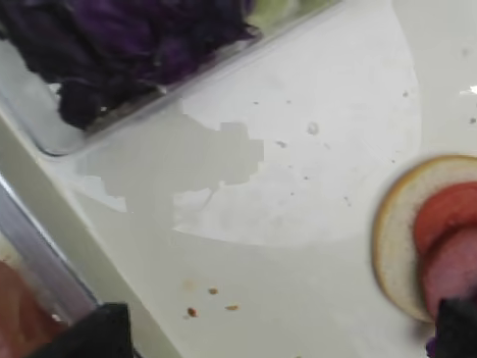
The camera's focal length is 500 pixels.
1. Which direction and how far sideways to align the fingertips with the patty at (464, 267)? In inches, please. No need to be exact.
Right 4 in
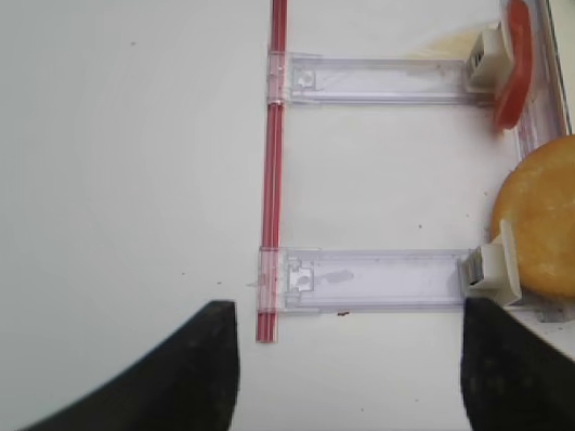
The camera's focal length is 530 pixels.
2. Which direction and how far sideways to align the fingertips with the white block at (495, 274)? In inches, please. No need to be exact.
Right 3 in
